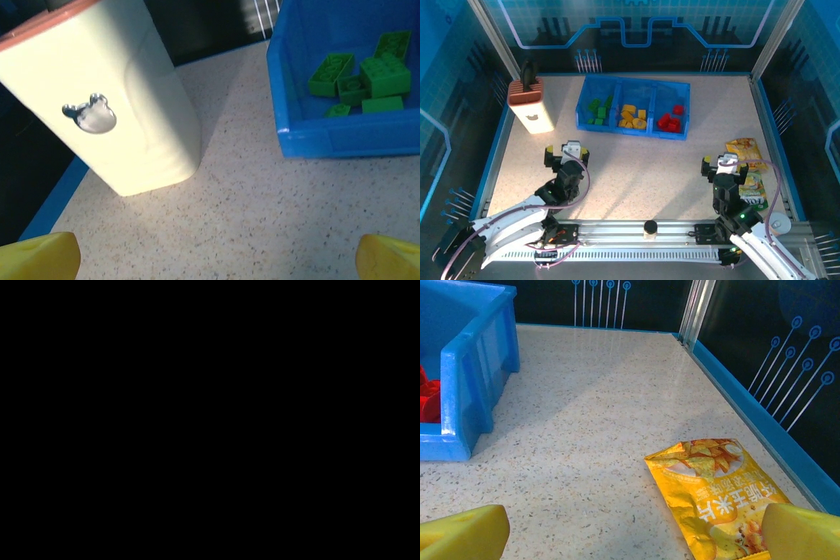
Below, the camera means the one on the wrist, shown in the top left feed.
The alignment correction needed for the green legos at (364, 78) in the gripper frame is 14.9 centimetres right and 0.6 centimetres up.
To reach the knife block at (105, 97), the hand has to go left.
